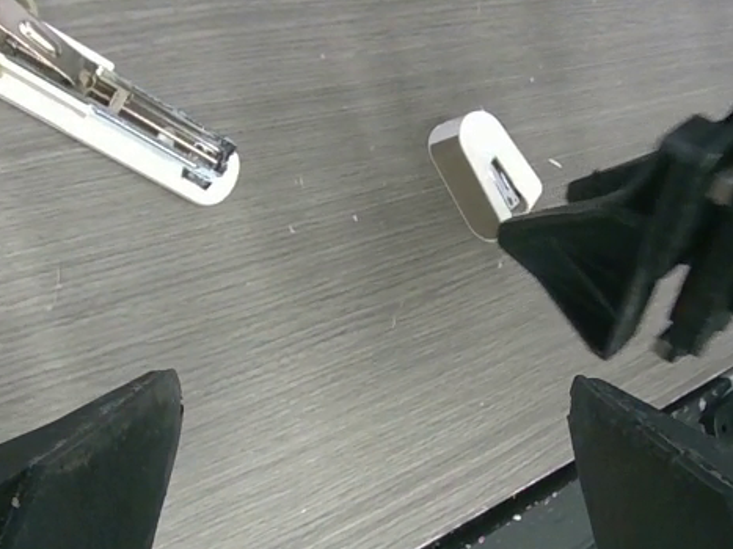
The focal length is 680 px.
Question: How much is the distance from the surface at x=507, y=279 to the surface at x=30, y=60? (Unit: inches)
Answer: about 10.1 inches

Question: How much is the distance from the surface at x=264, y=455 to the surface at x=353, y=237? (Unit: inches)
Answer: about 4.4 inches

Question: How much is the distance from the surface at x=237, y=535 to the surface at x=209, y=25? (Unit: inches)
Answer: about 8.8 inches

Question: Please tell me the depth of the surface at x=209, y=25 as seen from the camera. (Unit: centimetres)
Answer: about 30.1 centimetres

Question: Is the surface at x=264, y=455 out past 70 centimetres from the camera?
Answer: no

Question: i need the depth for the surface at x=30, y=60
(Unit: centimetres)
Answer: about 23.2 centimetres

